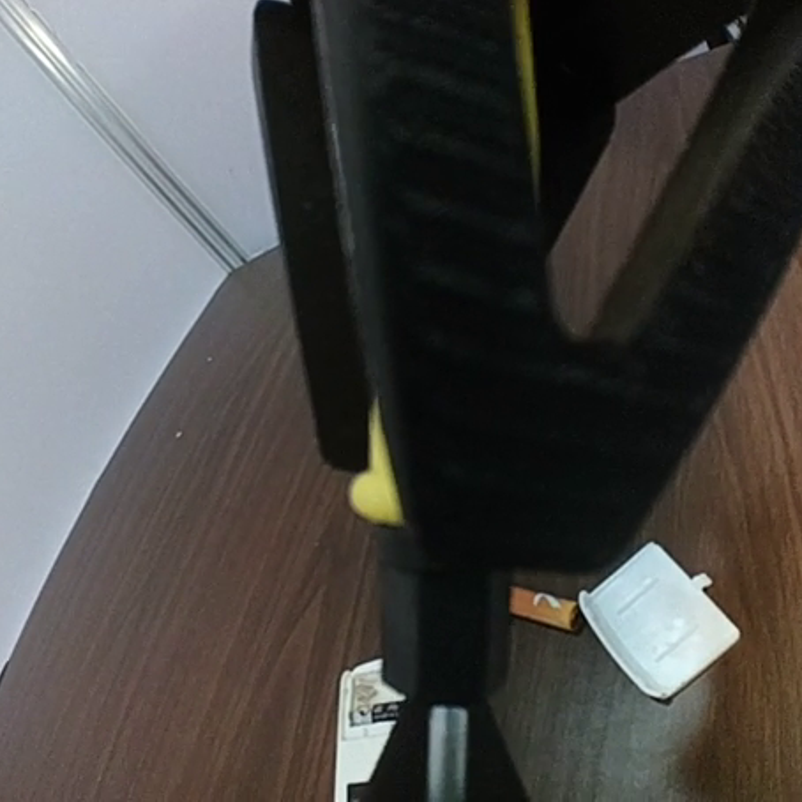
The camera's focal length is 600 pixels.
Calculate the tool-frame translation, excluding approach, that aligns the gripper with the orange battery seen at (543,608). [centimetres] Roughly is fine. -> right 3 centimetres and down 6 centimetres
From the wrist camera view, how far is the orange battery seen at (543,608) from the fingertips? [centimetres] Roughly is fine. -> 11 centimetres
